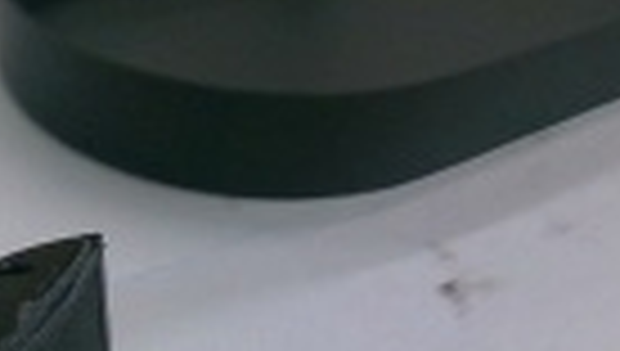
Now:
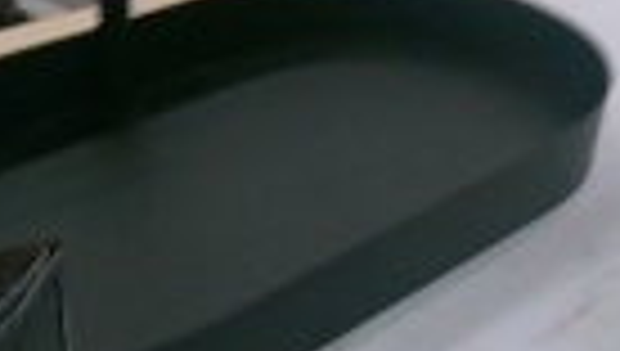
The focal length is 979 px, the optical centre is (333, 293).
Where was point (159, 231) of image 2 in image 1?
[363, 23]
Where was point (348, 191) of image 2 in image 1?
[538, 13]
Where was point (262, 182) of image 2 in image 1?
out of view
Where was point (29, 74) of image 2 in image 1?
out of view
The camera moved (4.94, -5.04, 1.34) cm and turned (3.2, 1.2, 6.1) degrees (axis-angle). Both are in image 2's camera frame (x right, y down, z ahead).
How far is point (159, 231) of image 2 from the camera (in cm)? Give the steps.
Match in image 1: (363, 23)
Lens distortion: small
Without the rotation = (363, 23) rotated by (-3.2, -1.2, -6.1) degrees = (317, 80)
Parallax in x = 317 − 159 = 158 px
Pixels from centre = 317 − 333 = -16 px
Depth = (focal length × move right − pixels from centre × move ahead) ÷ parallax = (979 × 4.94 − (-16) × 1.34) ÷ 158 = (4836.26 − (-21.44)) ÷ 158 = 4857.7 ÷ 158 = 30.7 cm
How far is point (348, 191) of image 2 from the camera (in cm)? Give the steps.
Match in image 1: (538, 13)
Lens distortion: small
Without the rotation = (538, 13) rotated by (-3.2, -1.2, -6.1) degrees = (486, 54)
Parallax in x = 486 − 348 = 138 px
Pixels from centre = 486 − 333 = 153 px
Depth = (focal length × move right − pixels from centre × move ahead) ÷ parallax = (979 × 4.94 − 153 × 1.34) ÷ 138 = (4836.26 − 205.02) ÷ 138 = 4631.24 ÷ 138 = 33.6 cm
